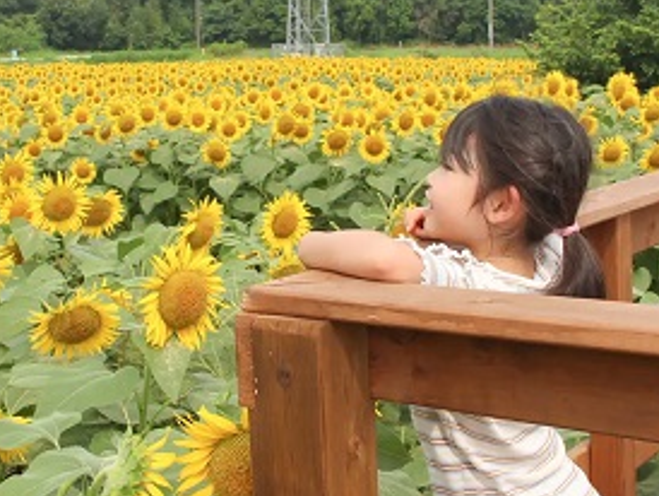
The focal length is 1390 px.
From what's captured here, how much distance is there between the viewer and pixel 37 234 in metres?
2.72

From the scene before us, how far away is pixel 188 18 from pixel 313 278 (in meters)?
48.5

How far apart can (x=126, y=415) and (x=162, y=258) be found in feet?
0.78

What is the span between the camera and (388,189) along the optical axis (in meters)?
5.16

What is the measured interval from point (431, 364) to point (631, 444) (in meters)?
0.97

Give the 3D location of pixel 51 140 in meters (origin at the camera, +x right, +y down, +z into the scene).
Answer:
(-1.26, -0.48, 6.23)

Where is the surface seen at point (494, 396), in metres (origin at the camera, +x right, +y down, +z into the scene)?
(0.17, 0.15, 1.44)

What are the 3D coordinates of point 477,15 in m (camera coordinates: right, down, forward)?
(5.59, -8.77, 52.52)

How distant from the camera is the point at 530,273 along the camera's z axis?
1.96m

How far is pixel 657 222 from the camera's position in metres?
2.49

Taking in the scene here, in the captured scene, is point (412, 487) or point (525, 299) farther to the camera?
point (412, 487)

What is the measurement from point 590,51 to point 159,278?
11049 millimetres

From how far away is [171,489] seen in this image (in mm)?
1736

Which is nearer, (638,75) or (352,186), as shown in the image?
(352,186)

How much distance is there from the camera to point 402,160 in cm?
572

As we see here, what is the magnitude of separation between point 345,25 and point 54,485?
52.9 meters

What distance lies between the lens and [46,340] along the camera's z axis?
2083 millimetres

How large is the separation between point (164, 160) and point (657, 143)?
223 cm

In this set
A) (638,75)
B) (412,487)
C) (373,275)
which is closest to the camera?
(373,275)

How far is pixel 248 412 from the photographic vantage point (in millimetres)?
1591

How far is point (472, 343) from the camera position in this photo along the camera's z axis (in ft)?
4.77

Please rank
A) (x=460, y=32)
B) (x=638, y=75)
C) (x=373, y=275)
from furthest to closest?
(x=460, y=32)
(x=638, y=75)
(x=373, y=275)

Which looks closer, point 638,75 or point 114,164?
point 114,164
